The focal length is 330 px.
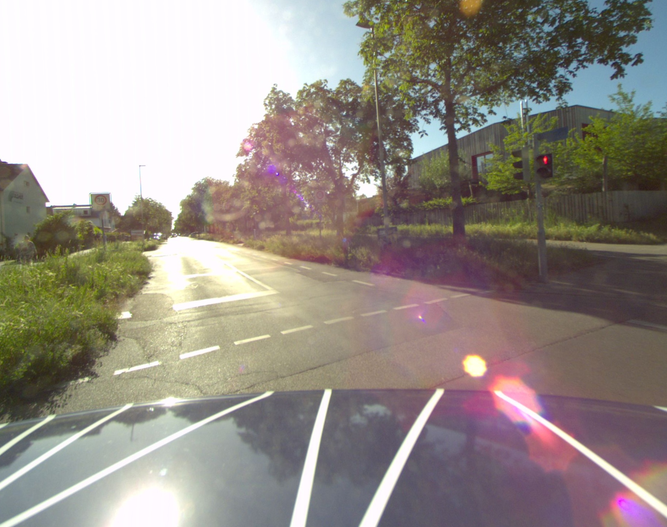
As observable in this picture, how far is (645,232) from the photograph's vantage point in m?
13.9

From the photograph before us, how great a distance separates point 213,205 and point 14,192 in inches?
1136

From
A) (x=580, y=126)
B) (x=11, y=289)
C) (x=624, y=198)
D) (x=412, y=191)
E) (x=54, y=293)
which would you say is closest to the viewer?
(x=11, y=289)

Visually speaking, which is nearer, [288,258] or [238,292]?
[238,292]

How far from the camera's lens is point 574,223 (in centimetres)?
1519

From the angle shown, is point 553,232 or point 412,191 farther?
point 412,191

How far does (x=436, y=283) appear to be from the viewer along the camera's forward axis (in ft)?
27.4

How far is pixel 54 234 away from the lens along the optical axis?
28.3 m

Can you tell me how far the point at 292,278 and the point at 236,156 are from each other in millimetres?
18824

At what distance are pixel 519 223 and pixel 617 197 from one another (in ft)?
13.7

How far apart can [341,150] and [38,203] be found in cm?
3831

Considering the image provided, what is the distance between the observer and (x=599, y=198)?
15.0 m

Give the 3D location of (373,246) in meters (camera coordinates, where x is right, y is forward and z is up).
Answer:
(1.37, 11.52, 0.64)

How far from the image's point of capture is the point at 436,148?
31902mm

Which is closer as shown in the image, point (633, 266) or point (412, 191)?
point (633, 266)

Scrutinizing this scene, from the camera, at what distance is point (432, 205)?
24.3 metres

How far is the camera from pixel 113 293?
9.01m

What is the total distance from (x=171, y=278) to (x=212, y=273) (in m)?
1.44

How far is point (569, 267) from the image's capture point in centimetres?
904

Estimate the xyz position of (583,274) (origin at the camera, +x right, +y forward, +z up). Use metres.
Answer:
(6.44, 8.72, -0.25)

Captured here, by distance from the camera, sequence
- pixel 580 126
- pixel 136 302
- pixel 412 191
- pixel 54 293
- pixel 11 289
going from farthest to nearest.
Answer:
pixel 412 191 > pixel 580 126 > pixel 136 302 > pixel 54 293 > pixel 11 289

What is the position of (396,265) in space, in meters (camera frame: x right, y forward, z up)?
(1.90, 10.12, -0.02)

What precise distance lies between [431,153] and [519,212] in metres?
16.2
